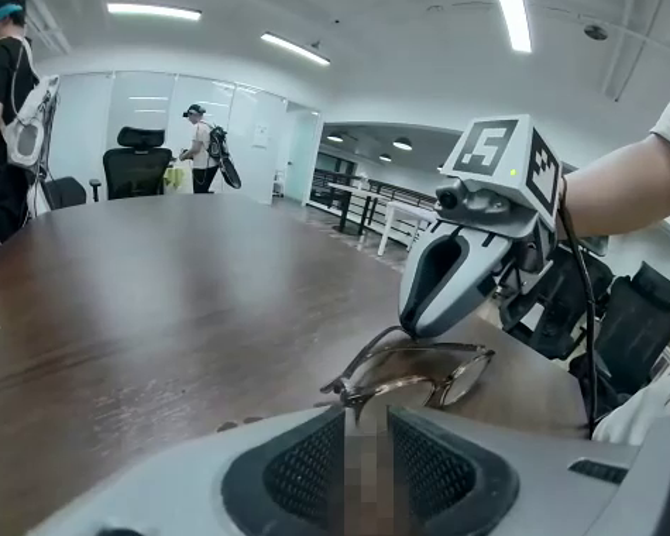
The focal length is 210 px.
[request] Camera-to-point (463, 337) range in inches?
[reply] 10.0 in
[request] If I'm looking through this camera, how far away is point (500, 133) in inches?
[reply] 5.1 in
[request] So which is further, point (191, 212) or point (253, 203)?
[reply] Point (253, 203)
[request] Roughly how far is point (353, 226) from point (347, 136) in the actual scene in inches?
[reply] 105.0 in
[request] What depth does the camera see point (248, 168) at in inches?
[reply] 167.1 in
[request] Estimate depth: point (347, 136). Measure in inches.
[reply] 199.1 in
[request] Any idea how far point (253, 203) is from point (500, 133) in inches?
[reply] 29.9 in
